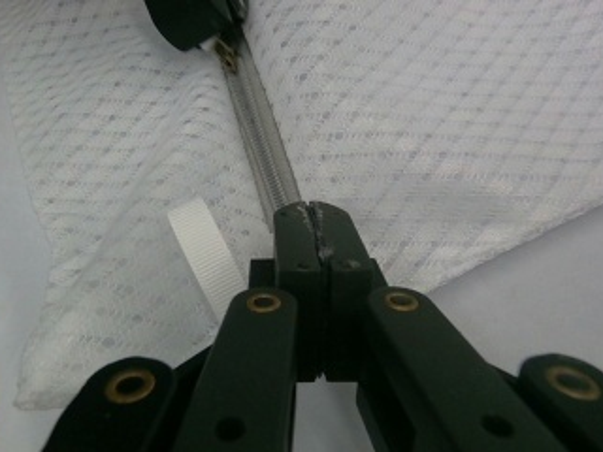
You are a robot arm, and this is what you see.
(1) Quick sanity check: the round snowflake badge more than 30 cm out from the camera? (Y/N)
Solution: I don't see any round snowflake badge in this image.
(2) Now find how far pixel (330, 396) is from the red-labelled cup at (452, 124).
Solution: I don't see a red-labelled cup.
